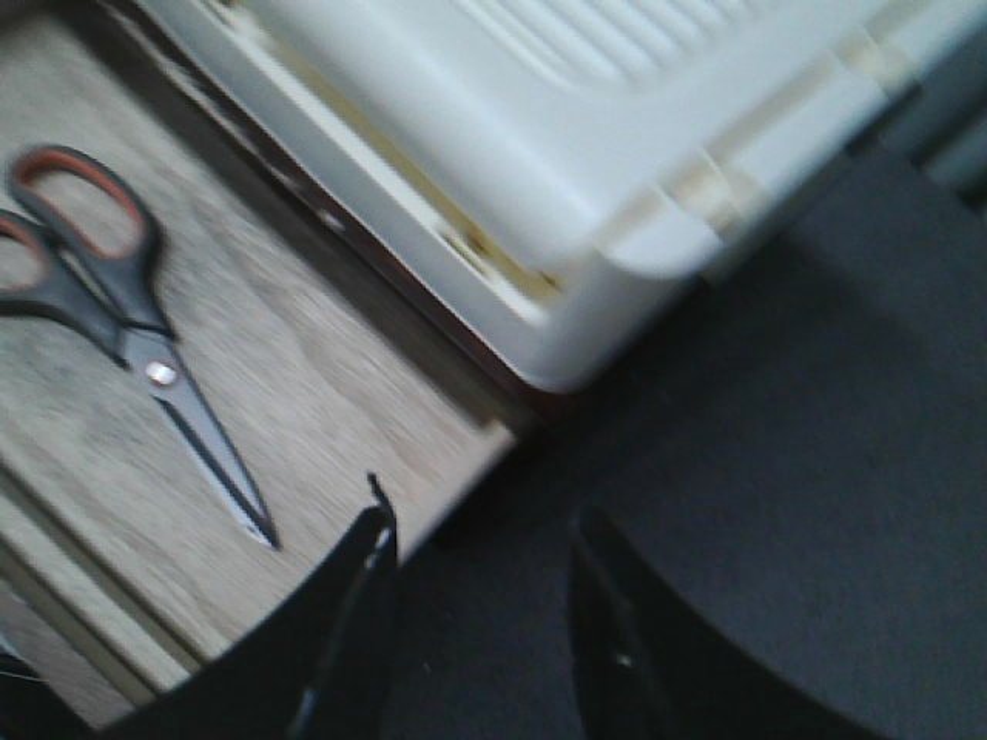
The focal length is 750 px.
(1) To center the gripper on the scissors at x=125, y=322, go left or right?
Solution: left
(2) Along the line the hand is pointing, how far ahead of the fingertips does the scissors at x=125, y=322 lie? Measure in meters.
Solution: 0.179
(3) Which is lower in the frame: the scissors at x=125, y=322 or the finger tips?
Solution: the finger tips
